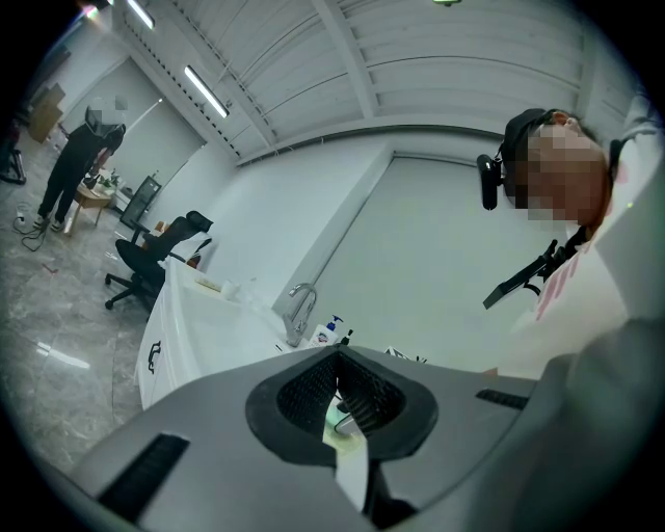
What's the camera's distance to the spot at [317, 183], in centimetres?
121.5 cm
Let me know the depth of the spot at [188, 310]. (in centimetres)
43.5 cm
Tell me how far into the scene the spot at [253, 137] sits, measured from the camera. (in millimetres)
2257 mm
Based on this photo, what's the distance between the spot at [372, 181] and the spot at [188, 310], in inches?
54.5 in
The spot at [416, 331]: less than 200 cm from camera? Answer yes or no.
yes
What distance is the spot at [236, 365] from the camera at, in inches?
17.2 in
